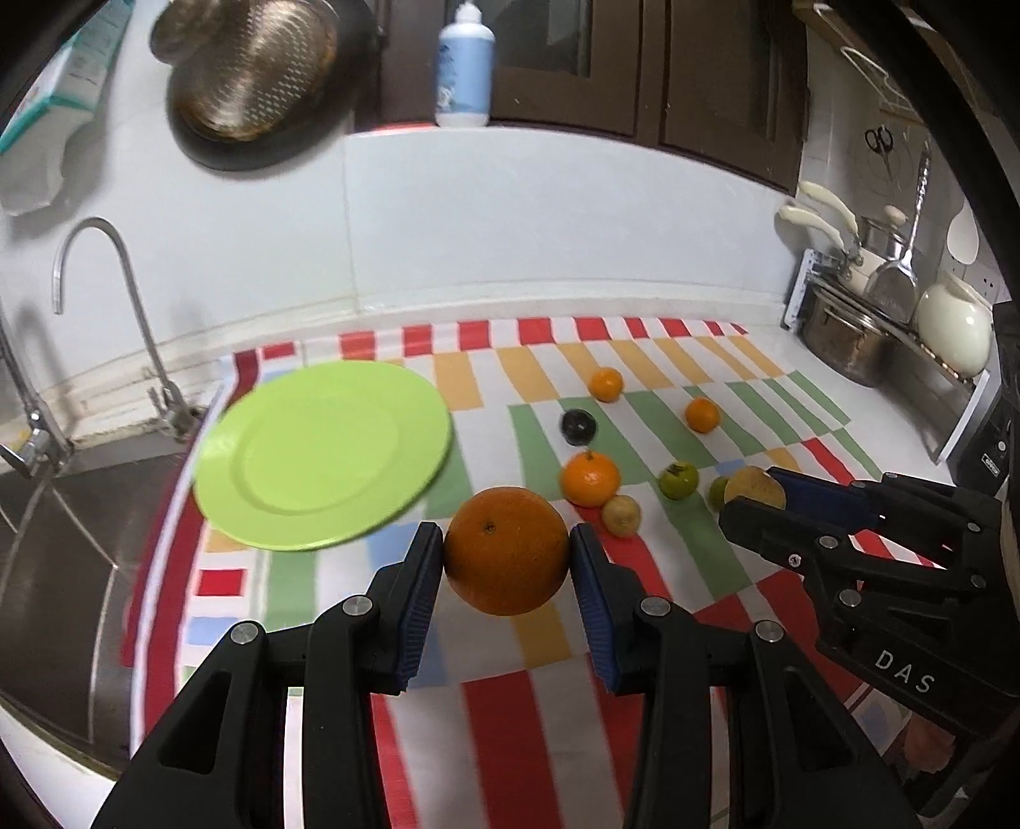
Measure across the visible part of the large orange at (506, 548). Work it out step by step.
True span ≈ 3.9 cm
Edge pixels: (506, 486), (506, 615)
Apparent span = 615 - 486 = 129 px
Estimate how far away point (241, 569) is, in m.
0.204
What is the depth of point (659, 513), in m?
0.260
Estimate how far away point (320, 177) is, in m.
0.300
